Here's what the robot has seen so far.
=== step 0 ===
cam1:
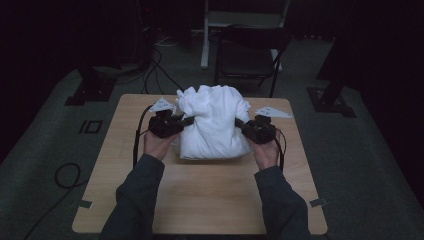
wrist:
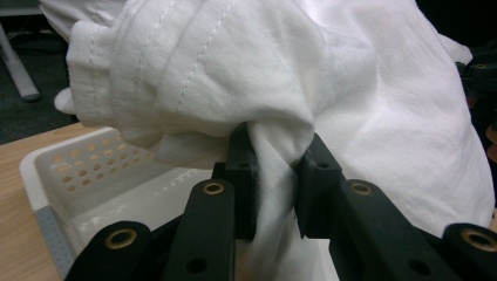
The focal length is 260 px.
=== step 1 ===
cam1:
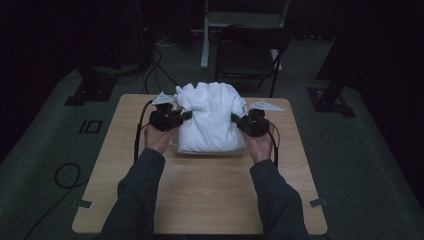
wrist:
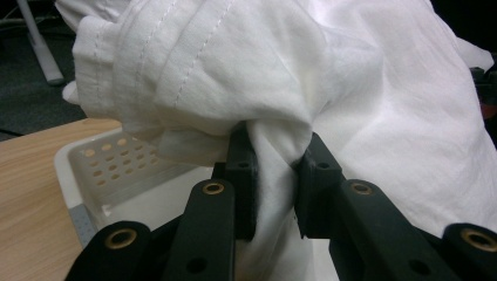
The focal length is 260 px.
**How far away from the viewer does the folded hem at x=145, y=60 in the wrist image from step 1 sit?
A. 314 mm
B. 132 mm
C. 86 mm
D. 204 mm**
C.

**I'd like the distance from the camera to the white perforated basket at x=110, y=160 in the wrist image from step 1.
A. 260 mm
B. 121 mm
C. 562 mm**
A.

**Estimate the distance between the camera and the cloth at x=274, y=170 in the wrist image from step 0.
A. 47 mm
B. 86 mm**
B.

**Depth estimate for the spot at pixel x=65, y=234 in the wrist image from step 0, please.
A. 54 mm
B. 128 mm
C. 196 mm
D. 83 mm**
C.

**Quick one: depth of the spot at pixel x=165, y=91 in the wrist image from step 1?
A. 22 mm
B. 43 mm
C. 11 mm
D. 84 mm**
D.

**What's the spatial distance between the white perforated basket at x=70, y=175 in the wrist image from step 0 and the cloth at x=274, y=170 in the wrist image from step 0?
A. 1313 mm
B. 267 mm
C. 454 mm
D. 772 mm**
B.

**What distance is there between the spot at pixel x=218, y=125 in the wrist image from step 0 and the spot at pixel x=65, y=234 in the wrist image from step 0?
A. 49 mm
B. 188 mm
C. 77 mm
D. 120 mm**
B.

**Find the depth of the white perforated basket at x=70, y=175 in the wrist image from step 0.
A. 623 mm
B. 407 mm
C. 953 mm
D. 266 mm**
D.

